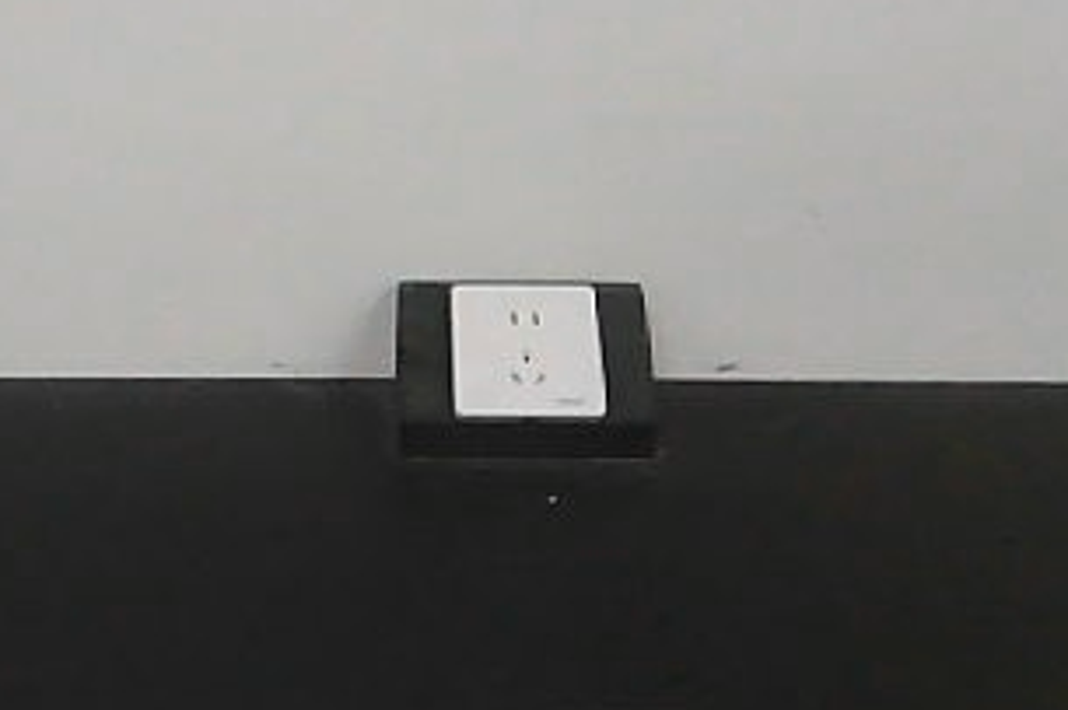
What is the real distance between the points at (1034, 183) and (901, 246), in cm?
8.5
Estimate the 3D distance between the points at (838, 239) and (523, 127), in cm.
20.1
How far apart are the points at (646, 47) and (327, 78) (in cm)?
18.0
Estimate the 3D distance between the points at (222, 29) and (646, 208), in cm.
26.8
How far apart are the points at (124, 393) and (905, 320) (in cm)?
47.5
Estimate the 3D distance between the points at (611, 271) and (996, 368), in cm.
25.3
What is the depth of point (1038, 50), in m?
0.980
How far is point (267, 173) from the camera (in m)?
1.010
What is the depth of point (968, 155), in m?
1.005
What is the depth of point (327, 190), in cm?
101.3
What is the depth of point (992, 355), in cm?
106.2
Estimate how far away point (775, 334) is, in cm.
104.7
